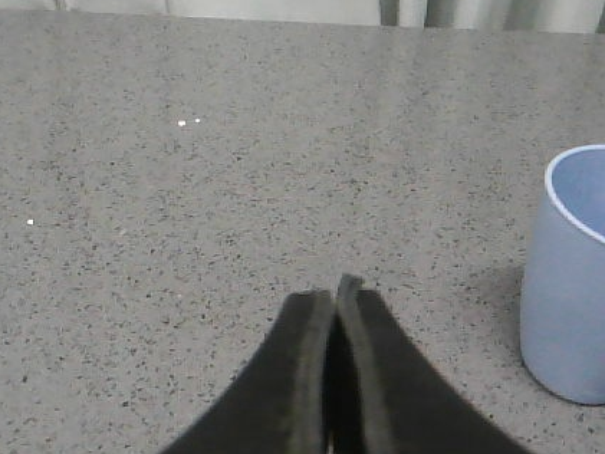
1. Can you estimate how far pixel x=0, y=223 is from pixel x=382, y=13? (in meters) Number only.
0.397
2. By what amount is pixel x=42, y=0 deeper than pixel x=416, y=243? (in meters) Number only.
0.202
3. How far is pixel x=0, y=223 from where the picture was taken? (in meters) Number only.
0.409
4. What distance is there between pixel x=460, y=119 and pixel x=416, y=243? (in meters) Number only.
0.151
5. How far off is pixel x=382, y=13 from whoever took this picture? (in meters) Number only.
0.650
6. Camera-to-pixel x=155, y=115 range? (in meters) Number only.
0.503
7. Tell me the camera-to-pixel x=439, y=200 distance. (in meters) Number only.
0.446
